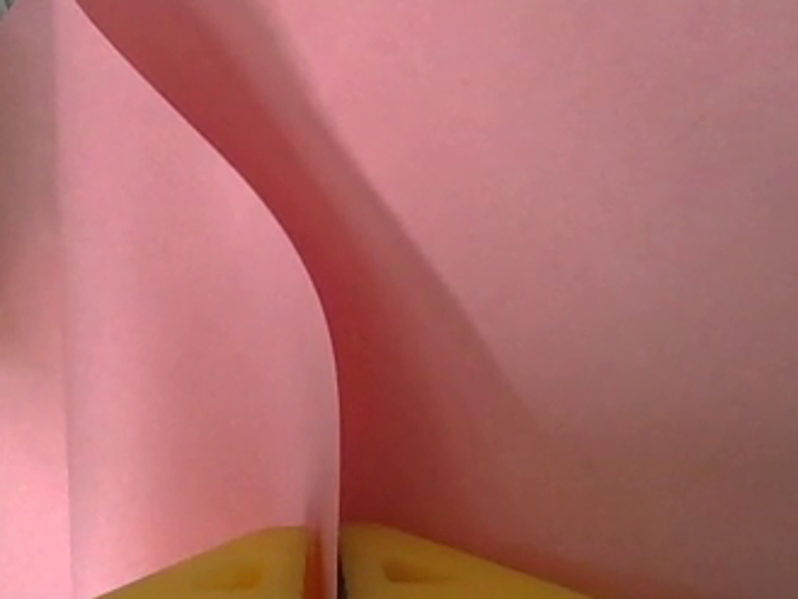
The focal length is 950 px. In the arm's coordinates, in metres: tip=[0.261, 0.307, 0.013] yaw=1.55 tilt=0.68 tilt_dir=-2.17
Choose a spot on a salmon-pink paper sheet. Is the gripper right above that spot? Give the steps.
Salmon-pink paper sheet: at (532, 98)
Spot straight below the gripper: (335, 557)
Error right in the image ≈ 0.021 m
Error up in the image ≈ 0.044 m
Image right, in the arm's axes = (cos(yaw), sin(yaw)) = (cos(1.55), sin(1.55)) = (0.021, 1.000)
Image up, in the arm's axes = (-sin(yaw), cos(yaw)) = (-1.000, 0.021)
Move = error right * image right + error up * image up = 0.021 * (0.021, 1.000) + 0.044 * (-1.000, 0.021) = (-0.044, 0.022) m
Target = tip + move = (0.261, 0.307) + (-0.044, 0.022) = (0.217, 0.329) m
Length of the move = sqrt((-0.044)^2 + 0.022^2) = 0.049 m
Lined up (within 0.02 m)? 0.049 >= 0.02, so no
